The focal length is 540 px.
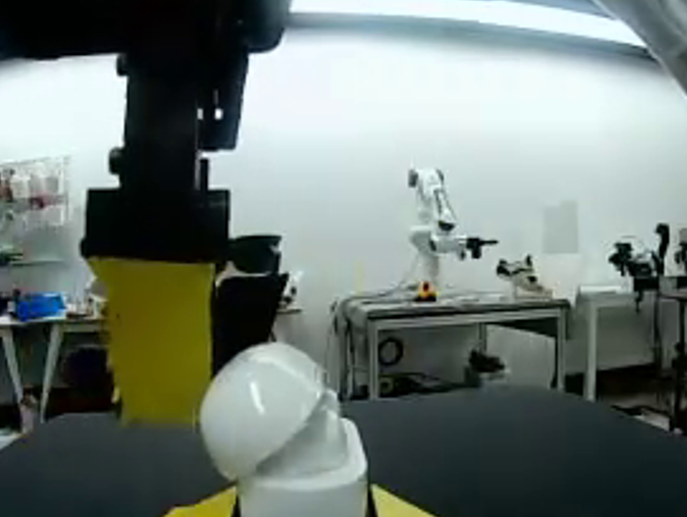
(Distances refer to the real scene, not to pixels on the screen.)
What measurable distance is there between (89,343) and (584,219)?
10.337ft

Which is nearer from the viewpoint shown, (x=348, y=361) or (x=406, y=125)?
(x=348, y=361)

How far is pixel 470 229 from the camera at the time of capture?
3.229 m

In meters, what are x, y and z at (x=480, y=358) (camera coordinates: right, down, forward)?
(0.815, 0.585, 3.064)

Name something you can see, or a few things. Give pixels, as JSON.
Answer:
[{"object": "case", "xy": [285, 477]}]

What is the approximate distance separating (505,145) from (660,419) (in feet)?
6.480

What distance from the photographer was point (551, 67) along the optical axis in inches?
134.30

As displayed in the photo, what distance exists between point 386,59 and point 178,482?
10.657ft

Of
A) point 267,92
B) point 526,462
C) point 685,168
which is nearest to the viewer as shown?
point 526,462

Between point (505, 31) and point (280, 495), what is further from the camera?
point (505, 31)

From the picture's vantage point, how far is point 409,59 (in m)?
3.293

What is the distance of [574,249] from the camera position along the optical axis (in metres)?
2.794

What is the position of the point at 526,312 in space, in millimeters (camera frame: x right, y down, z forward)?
(844, 243, 2364)

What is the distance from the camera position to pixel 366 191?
317.6cm

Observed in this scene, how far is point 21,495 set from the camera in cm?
36.1

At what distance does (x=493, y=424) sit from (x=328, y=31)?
316.7 centimetres

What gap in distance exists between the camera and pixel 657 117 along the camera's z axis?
11.448ft

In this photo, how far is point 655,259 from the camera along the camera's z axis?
2730mm
